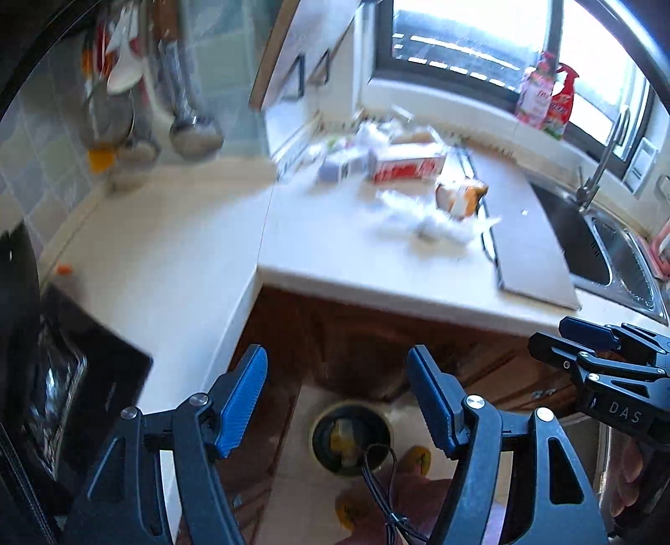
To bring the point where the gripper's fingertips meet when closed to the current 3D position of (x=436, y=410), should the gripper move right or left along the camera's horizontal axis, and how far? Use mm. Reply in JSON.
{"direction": "right", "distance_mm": 36}

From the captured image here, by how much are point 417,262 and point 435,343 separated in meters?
0.140

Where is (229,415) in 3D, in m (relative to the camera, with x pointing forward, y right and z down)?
(0.071, -0.034, 0.043)

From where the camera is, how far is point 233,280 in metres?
0.296

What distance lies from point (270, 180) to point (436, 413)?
0.429 metres

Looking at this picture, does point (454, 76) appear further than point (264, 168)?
Yes

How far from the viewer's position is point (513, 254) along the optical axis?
0.311m

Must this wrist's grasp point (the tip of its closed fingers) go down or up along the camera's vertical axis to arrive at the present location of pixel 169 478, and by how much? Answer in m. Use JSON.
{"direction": "down", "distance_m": 0.152}

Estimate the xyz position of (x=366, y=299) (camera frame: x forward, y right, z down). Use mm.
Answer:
(302, 39, 19)

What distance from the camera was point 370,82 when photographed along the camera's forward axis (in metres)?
0.529

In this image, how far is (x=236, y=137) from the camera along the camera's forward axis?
36.4 cm

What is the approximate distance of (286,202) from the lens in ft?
1.242

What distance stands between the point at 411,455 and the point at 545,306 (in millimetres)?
734

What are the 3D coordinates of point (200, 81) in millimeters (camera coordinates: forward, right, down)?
(273, -209, -318)

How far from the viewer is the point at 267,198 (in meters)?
0.386

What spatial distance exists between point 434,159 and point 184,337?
45.4cm

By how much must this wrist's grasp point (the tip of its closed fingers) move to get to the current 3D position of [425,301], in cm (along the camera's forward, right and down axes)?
(15.2, 10.5, -1.5)

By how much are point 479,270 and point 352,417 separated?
66.7cm

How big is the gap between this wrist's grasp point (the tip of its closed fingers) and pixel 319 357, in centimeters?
47.2

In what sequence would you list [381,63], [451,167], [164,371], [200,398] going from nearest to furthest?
[200,398], [164,371], [451,167], [381,63]

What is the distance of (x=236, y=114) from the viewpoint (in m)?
0.327

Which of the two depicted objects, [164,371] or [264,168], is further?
[264,168]

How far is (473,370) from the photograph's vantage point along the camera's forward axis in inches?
17.54

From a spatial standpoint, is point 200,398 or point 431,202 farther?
point 431,202

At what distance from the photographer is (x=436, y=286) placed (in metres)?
0.289

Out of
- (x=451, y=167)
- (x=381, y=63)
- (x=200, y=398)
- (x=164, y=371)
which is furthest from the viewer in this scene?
(x=381, y=63)

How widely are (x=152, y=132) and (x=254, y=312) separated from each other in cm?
37.2
